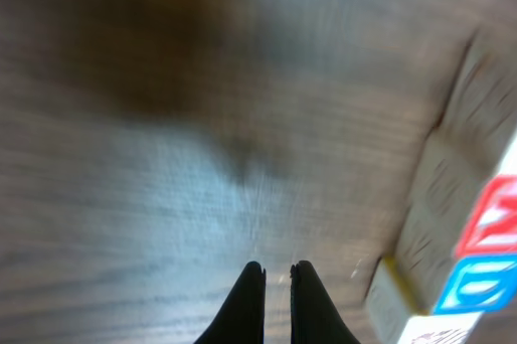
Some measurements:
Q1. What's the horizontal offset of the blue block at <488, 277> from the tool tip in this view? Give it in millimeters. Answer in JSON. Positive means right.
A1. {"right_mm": 72}

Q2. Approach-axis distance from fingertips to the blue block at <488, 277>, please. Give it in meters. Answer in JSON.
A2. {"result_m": 0.010}

